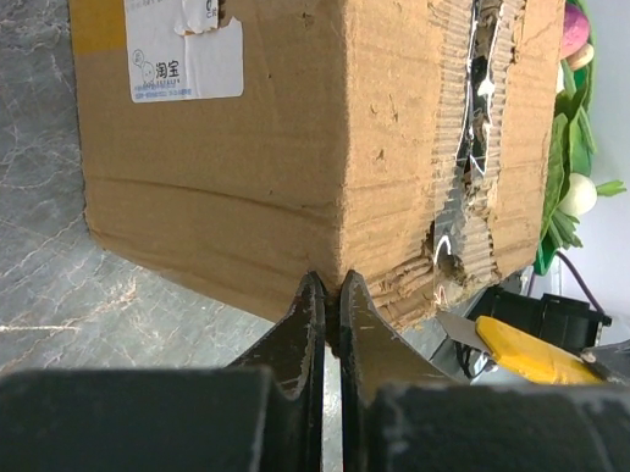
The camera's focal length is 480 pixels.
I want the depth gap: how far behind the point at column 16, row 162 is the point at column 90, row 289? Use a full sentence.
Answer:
The difference in camera distance, the point at column 90, row 289 minus the point at column 16, row 162, is 3.5 cm.
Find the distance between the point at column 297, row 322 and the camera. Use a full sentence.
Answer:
The estimated depth of the point at column 297, row 322 from the camera is 10.2 cm.
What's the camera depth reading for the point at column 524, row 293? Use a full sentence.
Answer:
The range from the camera to the point at column 524, row 293 is 75.2 cm.
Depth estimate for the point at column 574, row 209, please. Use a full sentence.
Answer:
The estimated depth of the point at column 574, row 209 from the camera is 63.0 cm.
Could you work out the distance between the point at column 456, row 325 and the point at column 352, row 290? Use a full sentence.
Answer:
From the point at column 456, row 325 to the point at column 352, row 290 it is 7.3 cm.
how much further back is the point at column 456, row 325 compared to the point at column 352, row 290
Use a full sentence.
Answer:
With the point at column 352, row 290 set to zero depth, the point at column 456, row 325 sits at 5.5 cm.
